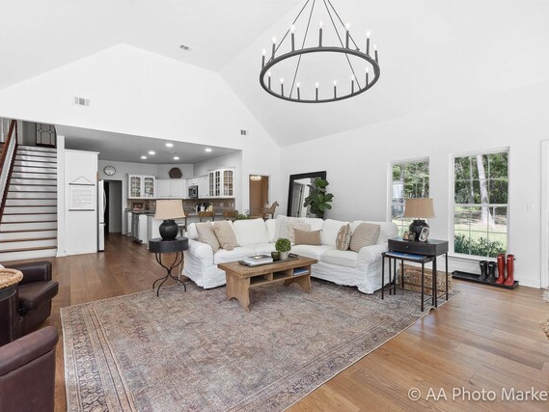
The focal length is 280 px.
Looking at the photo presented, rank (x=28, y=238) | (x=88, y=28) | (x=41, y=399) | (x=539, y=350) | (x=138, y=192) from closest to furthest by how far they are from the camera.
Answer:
1. (x=41, y=399)
2. (x=539, y=350)
3. (x=88, y=28)
4. (x=28, y=238)
5. (x=138, y=192)

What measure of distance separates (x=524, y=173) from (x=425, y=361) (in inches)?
135

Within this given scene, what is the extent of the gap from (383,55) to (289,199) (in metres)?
4.14

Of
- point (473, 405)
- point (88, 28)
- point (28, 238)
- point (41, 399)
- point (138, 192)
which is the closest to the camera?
point (41, 399)

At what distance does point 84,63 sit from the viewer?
16.7 ft

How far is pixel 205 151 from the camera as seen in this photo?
7788 millimetres

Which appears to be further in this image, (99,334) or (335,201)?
(335,201)

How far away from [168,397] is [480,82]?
5.25 meters

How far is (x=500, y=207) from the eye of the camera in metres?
4.23

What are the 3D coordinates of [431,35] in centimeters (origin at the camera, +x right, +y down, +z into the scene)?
(212, -229, 368)

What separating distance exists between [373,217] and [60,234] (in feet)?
22.0

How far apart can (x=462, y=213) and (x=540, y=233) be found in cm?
104

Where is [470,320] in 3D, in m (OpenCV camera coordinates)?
(2.03, 1.19, 2.82)

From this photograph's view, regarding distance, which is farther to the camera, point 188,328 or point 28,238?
point 28,238

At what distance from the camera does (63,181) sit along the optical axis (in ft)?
20.6

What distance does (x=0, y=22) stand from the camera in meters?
3.03

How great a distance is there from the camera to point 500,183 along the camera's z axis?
4207mm

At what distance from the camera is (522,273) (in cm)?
391

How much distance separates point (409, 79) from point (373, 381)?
4382 mm

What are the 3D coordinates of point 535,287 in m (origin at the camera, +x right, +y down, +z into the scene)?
(3.65, 1.13, 3.76)

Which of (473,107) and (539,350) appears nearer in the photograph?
(539,350)

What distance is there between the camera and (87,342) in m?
2.49

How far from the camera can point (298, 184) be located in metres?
7.38
